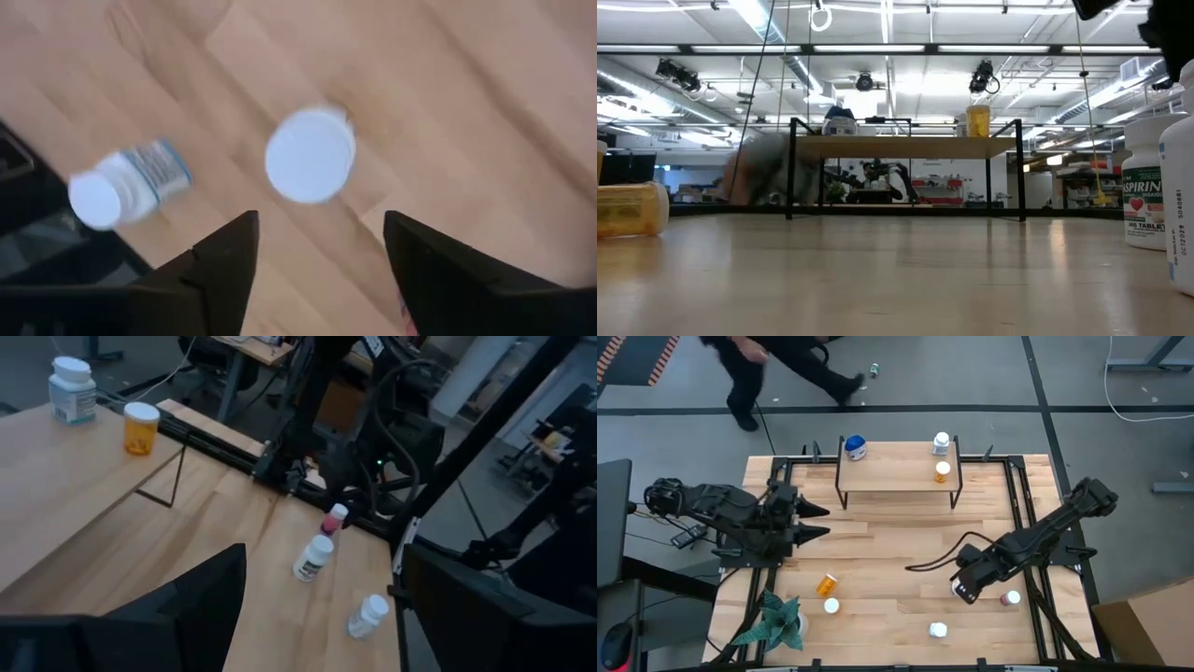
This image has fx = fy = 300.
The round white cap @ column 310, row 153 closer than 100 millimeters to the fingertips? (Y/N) Y
